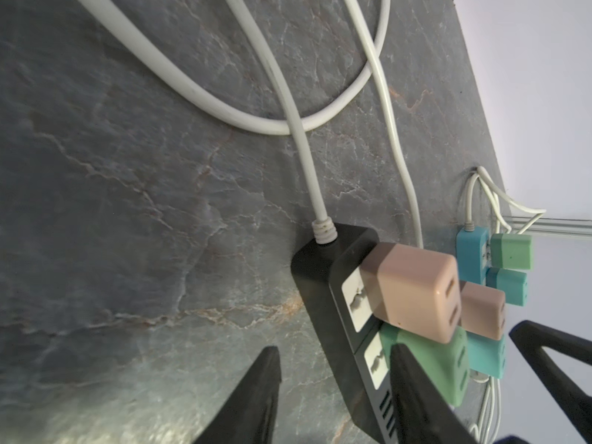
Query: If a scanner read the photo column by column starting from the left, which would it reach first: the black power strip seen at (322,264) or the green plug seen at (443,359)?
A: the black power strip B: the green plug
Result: A
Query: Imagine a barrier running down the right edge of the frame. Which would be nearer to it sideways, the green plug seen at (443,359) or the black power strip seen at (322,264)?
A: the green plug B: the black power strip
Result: A
